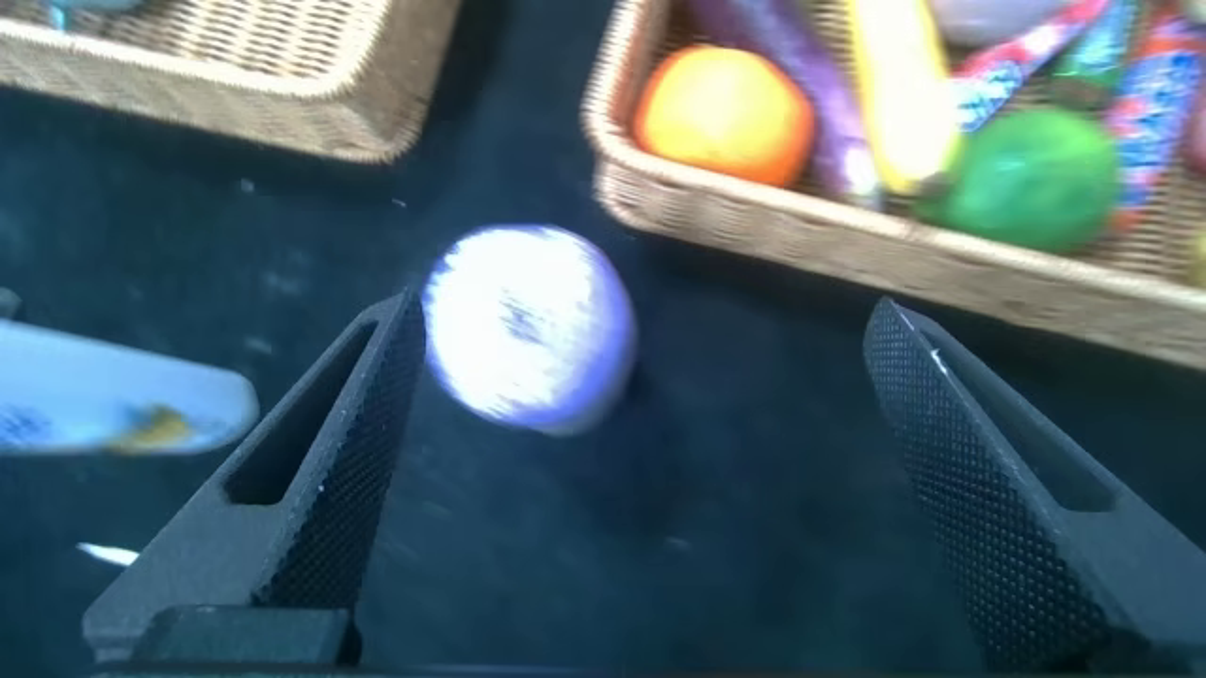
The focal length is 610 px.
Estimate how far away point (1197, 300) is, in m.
0.225
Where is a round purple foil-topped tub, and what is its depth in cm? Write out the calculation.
Pixel: (530, 319)
Opposite edges: (529, 226), (529, 428)
Apparent size = 428 - 226 = 202 px
True size ~ 6.5 cm
Distance = focal length * true size / apparent size = 610 * 6.5 / 202 = 19.6 cm
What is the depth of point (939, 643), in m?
0.267
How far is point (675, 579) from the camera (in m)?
0.279
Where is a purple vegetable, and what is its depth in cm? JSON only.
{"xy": [760, 27], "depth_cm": 28.0}
